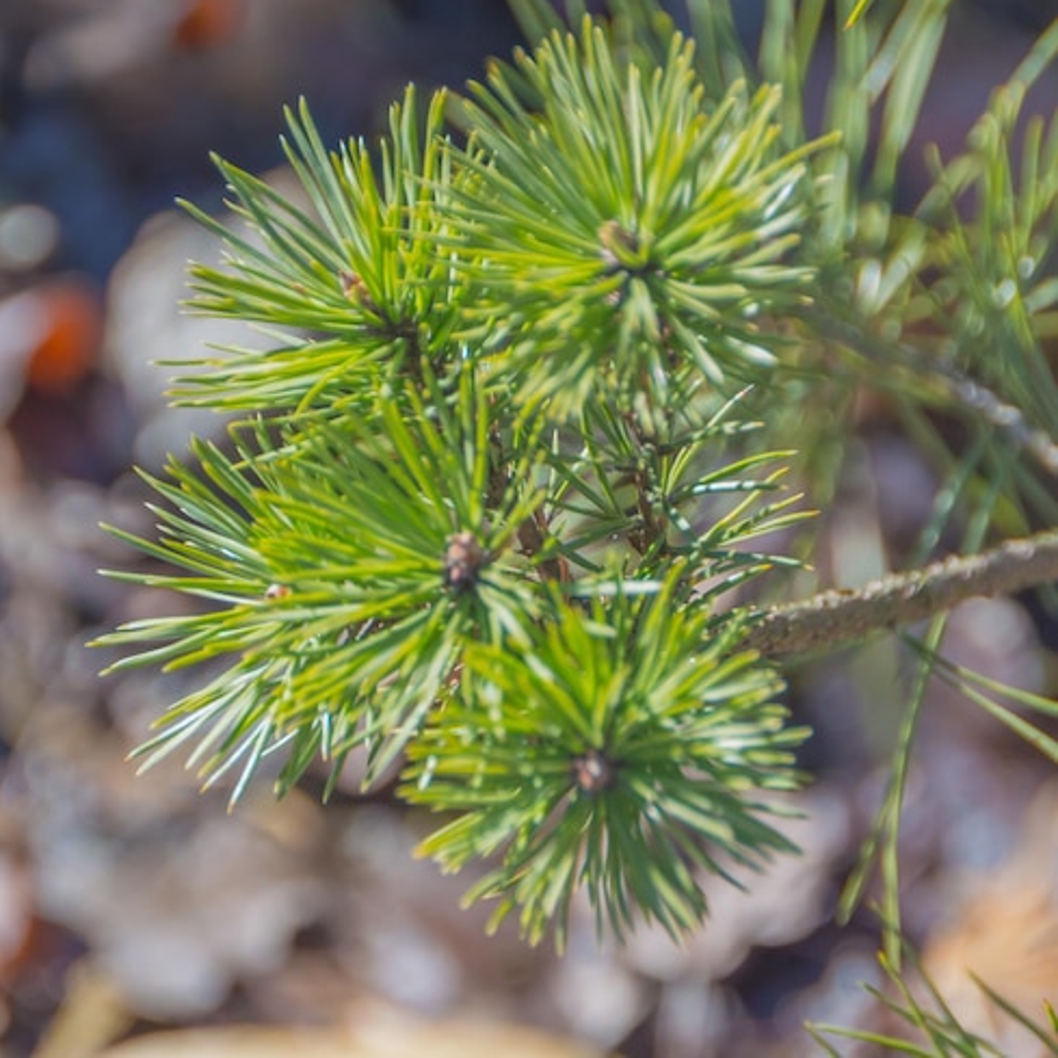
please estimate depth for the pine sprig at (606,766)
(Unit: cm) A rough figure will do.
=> ~39 cm
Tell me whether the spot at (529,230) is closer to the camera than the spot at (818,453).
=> Yes
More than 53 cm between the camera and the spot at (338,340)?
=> No
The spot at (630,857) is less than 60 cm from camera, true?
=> Yes
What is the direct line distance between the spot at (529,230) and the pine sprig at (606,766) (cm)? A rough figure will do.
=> ~10 cm
